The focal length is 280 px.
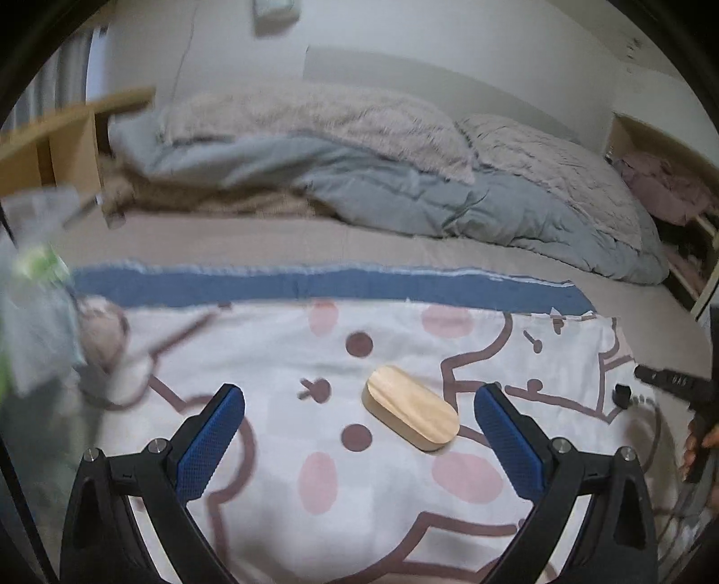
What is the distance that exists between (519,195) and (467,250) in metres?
0.196

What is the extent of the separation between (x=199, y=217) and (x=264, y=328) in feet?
1.238

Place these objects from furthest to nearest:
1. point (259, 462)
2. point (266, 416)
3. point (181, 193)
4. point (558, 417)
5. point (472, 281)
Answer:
point (181, 193)
point (472, 281)
point (558, 417)
point (266, 416)
point (259, 462)

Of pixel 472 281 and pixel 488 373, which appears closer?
pixel 488 373

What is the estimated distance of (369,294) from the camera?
0.319 m

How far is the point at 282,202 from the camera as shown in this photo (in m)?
0.478

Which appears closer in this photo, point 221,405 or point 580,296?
point 221,405

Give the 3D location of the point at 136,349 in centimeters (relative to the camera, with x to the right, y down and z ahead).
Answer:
(-22.9, 4.3, 21.7)

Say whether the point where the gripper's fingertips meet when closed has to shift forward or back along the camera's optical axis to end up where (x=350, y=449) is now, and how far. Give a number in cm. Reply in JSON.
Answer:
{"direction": "forward", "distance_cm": 5.9}

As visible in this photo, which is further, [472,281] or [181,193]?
[181,193]

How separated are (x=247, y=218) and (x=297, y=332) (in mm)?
337

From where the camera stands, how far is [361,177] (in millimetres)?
455

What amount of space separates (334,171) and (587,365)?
506 mm

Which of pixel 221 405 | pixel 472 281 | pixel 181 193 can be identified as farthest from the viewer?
pixel 181 193

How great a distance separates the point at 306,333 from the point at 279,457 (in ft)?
0.370

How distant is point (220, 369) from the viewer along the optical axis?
0.220 meters

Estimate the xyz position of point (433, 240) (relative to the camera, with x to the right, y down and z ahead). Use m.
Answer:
(0.144, -0.126, 0.495)

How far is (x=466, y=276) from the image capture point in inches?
14.79

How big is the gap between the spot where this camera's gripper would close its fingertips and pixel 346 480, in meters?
0.099

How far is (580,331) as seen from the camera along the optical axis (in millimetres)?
301

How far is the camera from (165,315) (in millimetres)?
237

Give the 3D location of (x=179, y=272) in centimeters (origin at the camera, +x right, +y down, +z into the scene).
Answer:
(-24.2, -4.8, 32.0)

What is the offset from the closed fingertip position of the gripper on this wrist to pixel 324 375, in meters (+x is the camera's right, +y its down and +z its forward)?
(-0.028, 0.023, 0.101)

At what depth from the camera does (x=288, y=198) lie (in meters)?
0.476

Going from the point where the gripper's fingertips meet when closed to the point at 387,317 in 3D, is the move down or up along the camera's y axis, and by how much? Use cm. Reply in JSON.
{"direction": "up", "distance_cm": 2.6}

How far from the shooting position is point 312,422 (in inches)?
7.98

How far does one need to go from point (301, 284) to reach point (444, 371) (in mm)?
191
